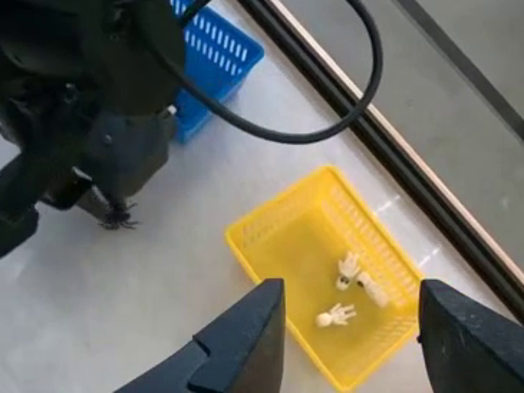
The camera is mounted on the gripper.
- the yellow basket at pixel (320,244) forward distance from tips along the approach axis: 29.7 centimeters
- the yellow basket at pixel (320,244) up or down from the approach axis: down
